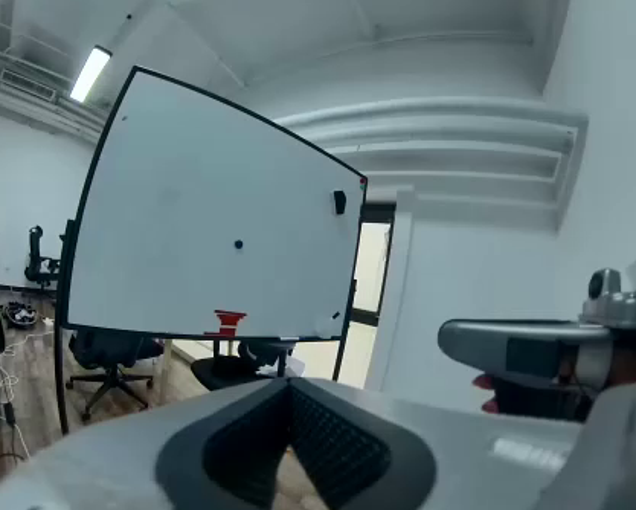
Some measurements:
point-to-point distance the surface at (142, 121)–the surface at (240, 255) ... 59.1 centimetres
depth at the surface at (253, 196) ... 84.3 centimetres
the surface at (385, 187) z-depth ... 154.1 centimetres
